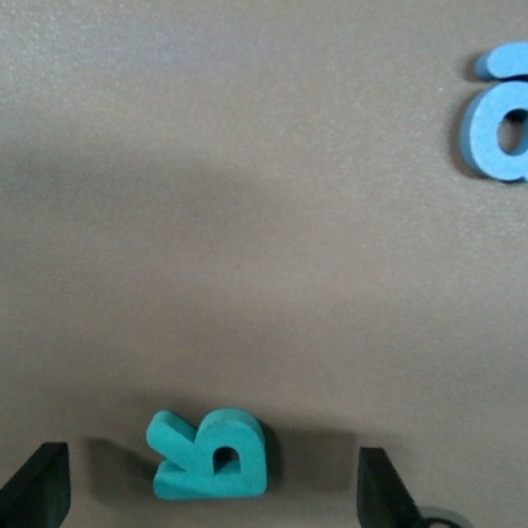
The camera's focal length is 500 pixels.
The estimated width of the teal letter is 0.030 m.
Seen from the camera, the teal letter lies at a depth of 0.143 m.
